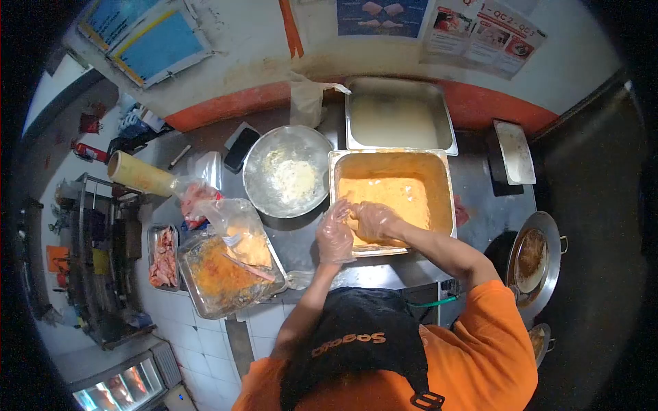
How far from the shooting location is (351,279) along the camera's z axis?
615 mm

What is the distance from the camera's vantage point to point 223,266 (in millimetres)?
627

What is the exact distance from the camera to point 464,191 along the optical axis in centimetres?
90.2

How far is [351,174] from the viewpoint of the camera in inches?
26.96

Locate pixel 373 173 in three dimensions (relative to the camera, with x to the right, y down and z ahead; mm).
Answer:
(121, -107, 669)

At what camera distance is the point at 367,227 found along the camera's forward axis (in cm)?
52.4

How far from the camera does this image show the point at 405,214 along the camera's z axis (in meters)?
0.639

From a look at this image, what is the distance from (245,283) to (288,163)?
1.408ft

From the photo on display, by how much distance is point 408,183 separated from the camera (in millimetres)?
652

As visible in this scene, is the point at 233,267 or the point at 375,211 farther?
the point at 233,267

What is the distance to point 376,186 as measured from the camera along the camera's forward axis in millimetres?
662

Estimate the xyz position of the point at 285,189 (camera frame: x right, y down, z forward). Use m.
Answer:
(-0.159, -0.053, 0.652)

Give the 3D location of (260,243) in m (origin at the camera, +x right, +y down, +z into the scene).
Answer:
(-0.219, 0.108, 0.583)

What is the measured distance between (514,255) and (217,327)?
6.620 ft

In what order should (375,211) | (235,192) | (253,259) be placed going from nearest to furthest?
1. (375,211)
2. (253,259)
3. (235,192)

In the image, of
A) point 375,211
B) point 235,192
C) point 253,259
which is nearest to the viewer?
point 375,211

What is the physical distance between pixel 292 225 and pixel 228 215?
20.7 cm

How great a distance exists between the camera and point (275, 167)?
65.4cm

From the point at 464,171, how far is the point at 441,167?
539 mm

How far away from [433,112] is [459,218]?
21.84 inches

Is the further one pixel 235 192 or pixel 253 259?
pixel 235 192

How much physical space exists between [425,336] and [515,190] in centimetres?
102.3
